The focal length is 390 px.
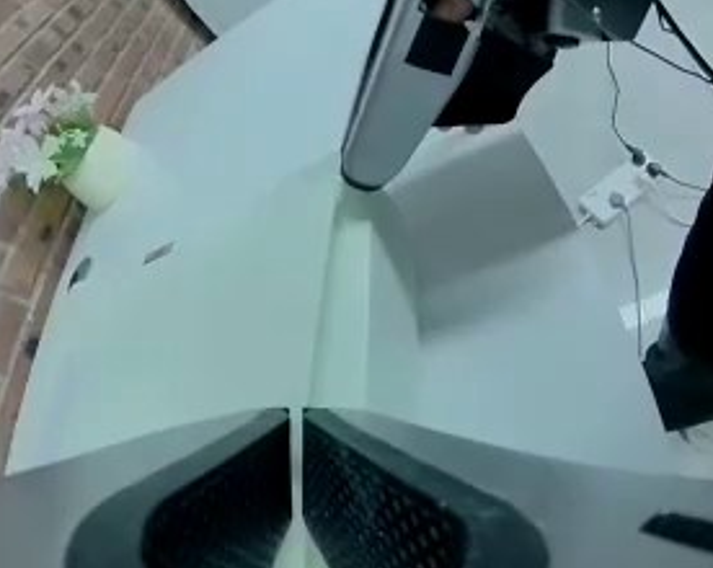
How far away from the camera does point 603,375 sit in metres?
0.17

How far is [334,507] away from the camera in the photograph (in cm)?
10.1

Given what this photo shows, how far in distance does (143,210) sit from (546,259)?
448 mm

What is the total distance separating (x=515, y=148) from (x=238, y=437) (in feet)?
0.74

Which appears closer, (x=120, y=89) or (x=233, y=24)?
(x=120, y=89)

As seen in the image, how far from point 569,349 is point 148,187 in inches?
19.66

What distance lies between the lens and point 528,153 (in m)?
0.23

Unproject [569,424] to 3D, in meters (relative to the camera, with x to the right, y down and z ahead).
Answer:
(0.093, 0.063, 0.163)

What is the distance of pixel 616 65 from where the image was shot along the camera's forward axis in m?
0.96

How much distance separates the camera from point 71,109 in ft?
1.44

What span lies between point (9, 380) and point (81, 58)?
67.6 cm

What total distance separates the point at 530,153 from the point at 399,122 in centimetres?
12.5

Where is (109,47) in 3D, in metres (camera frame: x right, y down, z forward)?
(-0.583, -0.554, 0.702)

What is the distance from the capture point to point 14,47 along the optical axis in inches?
18.36

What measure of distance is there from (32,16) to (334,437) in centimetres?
94.9

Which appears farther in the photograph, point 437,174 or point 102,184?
point 102,184

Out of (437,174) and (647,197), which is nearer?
(437,174)

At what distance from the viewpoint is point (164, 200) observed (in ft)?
1.39

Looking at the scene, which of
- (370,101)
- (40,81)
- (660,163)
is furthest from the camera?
(660,163)

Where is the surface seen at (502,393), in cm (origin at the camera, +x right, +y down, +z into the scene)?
(6.9, 5.2, 18.2)

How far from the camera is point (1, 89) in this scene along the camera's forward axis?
0.44 meters

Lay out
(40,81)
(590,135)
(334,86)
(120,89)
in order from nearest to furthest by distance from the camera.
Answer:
(334,86)
(40,81)
(120,89)
(590,135)

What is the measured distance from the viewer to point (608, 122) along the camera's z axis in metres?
0.93
